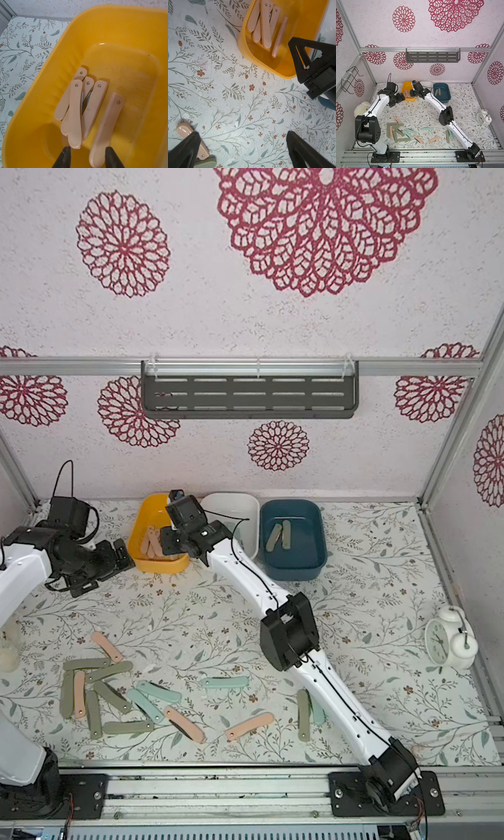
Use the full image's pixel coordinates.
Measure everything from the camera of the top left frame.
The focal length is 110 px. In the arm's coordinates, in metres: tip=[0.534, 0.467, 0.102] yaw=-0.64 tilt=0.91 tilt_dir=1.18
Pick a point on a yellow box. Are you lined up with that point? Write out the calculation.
Yellow box: pixel (101, 11)
Where the gripper would land if it went straight down: (101, 149)
Gap right in the picture ≈ 0.021 m
Gap up in the picture ≈ 0.179 m
Picture right, in the arm's axes = (cos(yaw), sin(yaw)) = (cos(-0.64), sin(-0.64)) = (0.802, -0.597)
Picture up, in the arm's axes = (-sin(yaw), cos(yaw)) = (0.597, 0.802)
Move = gap right · picture right + gap up · picture up = 0.021 · (0.802, -0.597) + 0.179 · (0.597, 0.802) = (0.124, 0.131) m
Goal = tip + move = (0.534, 0.467) + (0.124, 0.131) = (0.658, 0.598) m
Length of the move = √(0.124² + 0.131²) = 0.180 m
Lined up (within 0.02 m)? 0.180 ≥ 0.02, so no
